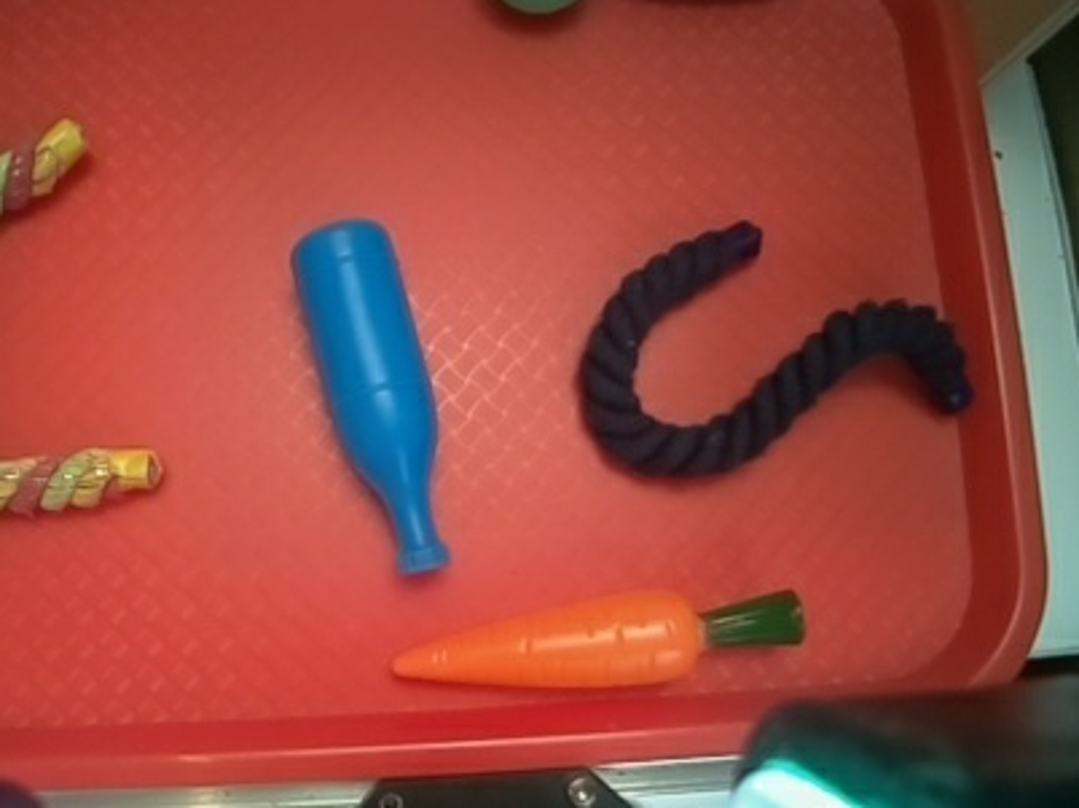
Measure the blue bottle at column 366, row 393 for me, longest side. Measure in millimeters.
114 mm
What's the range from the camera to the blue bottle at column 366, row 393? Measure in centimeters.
28 cm
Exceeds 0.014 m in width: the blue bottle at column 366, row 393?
Yep
